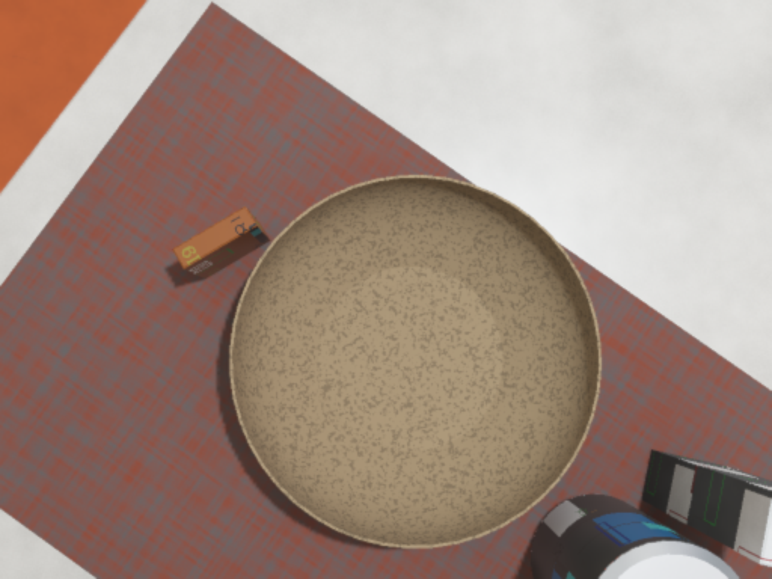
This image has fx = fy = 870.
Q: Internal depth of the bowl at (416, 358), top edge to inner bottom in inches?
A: 2.2 in
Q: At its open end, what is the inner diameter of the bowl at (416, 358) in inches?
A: 6.5 in
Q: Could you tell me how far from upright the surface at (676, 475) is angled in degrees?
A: 0°
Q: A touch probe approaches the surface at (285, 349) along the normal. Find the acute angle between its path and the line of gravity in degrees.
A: 41°
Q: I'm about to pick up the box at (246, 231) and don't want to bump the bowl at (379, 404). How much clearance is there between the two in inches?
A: 0.5 in
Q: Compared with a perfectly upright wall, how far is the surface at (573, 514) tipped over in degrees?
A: 0°
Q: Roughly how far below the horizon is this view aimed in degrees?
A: 86°
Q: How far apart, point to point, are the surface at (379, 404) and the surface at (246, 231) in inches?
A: 4.5 in
